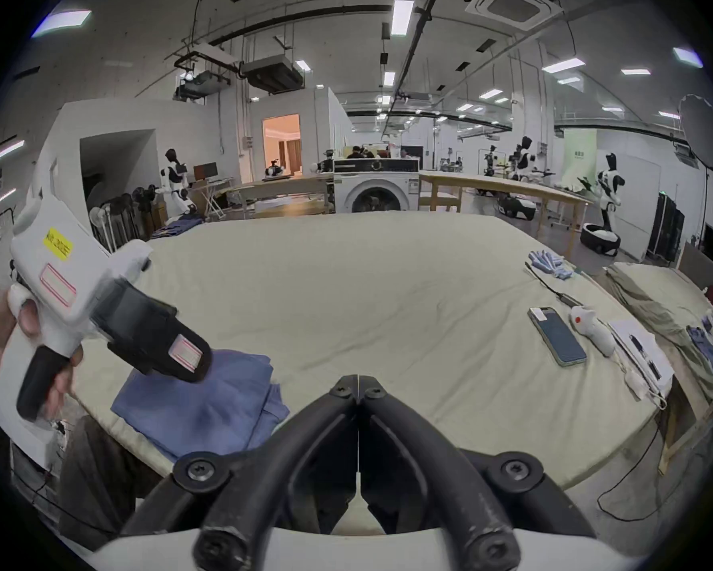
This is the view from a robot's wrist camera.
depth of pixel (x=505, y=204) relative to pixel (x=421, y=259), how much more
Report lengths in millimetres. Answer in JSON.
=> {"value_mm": 2765}
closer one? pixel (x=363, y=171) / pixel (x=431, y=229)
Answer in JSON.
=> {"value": "pixel (x=431, y=229)"}
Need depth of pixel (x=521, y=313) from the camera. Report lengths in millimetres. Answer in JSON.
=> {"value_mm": 356}
